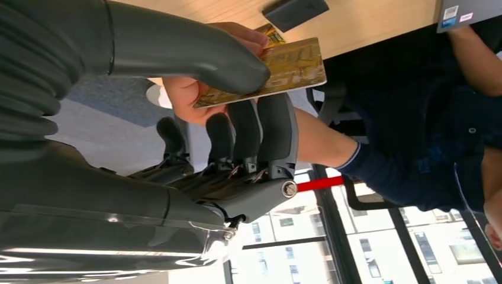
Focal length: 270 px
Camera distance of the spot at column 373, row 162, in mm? About 483 millimeters from the camera.
